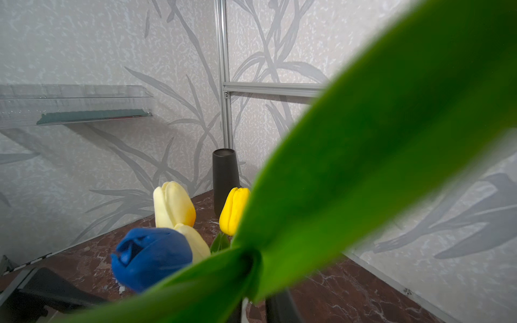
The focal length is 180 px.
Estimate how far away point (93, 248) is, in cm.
51.6
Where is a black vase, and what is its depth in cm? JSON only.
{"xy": [225, 169], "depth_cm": 55.0}
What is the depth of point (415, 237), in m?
0.394
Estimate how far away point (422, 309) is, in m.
0.369
